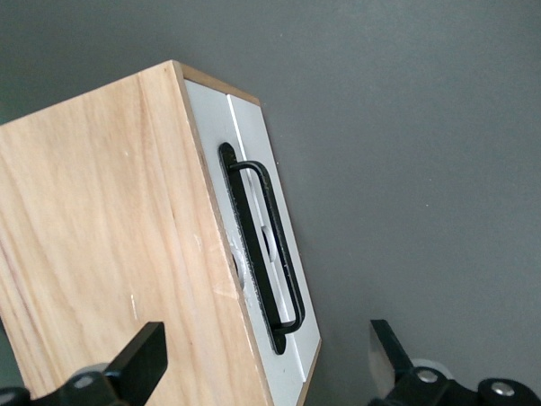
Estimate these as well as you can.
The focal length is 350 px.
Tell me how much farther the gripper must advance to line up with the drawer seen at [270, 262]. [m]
approx. 0.171m
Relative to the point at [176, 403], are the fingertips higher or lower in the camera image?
higher
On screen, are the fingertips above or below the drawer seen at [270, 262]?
below
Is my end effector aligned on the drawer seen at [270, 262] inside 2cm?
yep
